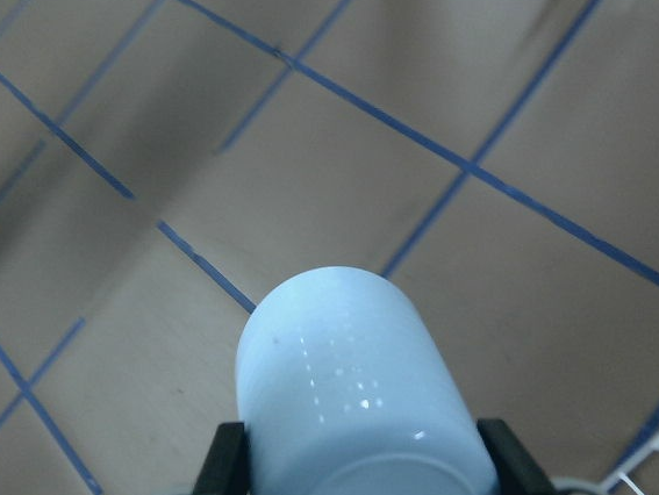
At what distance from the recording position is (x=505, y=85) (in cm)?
56.6

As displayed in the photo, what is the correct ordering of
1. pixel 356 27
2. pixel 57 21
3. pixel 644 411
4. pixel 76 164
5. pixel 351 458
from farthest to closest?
1. pixel 57 21
2. pixel 76 164
3. pixel 356 27
4. pixel 644 411
5. pixel 351 458

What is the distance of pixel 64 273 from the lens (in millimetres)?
674

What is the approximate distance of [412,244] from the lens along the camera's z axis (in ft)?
1.76

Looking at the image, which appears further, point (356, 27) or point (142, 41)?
point (142, 41)

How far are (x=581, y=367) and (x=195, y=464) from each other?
0.37 meters

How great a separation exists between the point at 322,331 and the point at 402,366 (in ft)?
0.08

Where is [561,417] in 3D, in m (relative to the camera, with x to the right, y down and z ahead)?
(0.189, 0.139, 0.442)

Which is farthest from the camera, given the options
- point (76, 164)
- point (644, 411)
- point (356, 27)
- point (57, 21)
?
point (57, 21)

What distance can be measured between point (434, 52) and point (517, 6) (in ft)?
0.33

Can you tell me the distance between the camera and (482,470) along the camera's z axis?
0.407 feet

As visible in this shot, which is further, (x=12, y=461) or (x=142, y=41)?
(x=142, y=41)

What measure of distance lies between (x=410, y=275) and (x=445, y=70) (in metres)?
0.24

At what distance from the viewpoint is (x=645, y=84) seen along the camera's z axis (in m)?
0.52

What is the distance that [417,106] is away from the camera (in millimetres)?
594

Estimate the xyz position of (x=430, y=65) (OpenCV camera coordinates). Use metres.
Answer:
(0.113, -0.203, 0.606)

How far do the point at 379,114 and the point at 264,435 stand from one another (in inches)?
20.21

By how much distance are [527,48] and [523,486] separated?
54.9cm

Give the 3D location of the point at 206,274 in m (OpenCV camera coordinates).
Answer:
(-0.140, 0.031, 0.611)

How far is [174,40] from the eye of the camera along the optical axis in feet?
2.43

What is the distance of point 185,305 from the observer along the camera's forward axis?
606 mm

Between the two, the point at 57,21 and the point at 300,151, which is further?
the point at 57,21

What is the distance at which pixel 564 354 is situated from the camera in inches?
18.10
